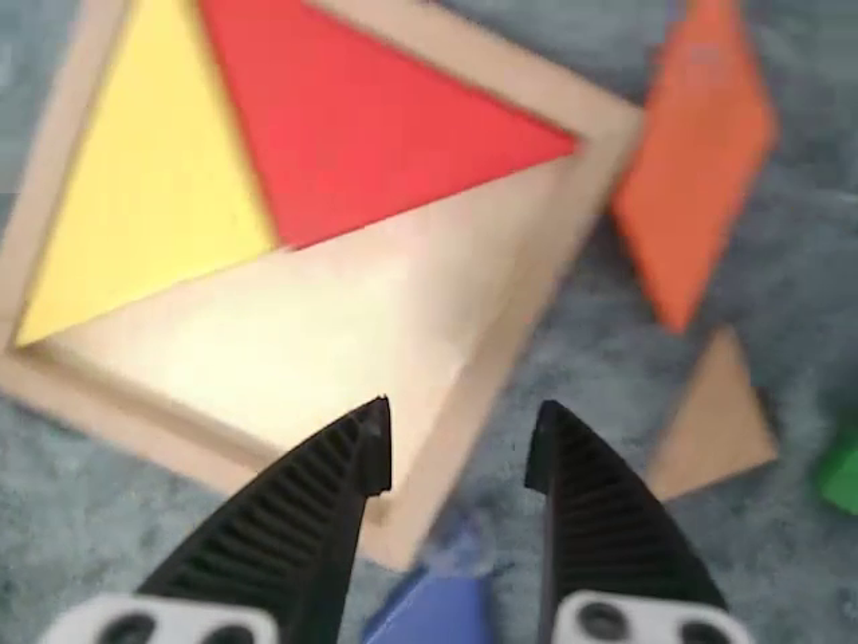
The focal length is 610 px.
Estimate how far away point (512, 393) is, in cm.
15.3
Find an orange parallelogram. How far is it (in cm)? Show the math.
Position in the image: (697, 149)
Opposite edges: (640, 143), (750, 182)
Span in pixels = √((750 − 640)² + (182 − 143)²) = 117 px
Physical span ≈ 2.6 cm
Distance from the camera = focal length × physical span ÷ span in pixels = 610 × 2.6 ÷ 117 = 13.6 cm
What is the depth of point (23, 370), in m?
0.160
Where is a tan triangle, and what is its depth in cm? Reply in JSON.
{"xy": [711, 423], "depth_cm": 14.7}
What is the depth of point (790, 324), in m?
0.143
